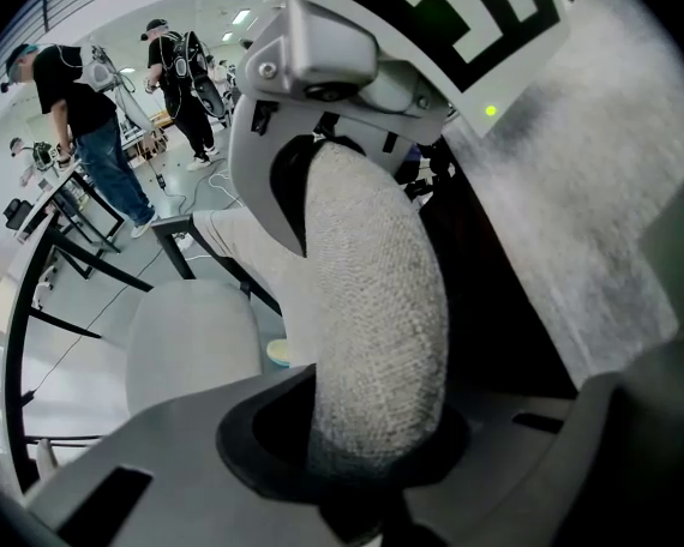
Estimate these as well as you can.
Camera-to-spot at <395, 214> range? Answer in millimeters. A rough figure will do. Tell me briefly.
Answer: Maybe 70 mm.
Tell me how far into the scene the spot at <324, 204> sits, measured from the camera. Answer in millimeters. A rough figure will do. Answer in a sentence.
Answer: I'd say 87 mm.
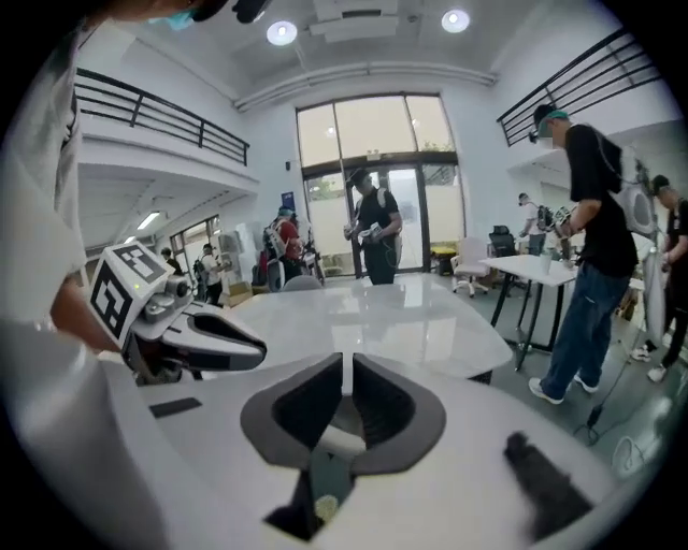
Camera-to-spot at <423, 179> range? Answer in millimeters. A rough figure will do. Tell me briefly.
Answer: Maybe 3036 mm.
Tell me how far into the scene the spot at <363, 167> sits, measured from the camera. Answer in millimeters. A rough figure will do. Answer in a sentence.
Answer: I'd say 3121 mm.
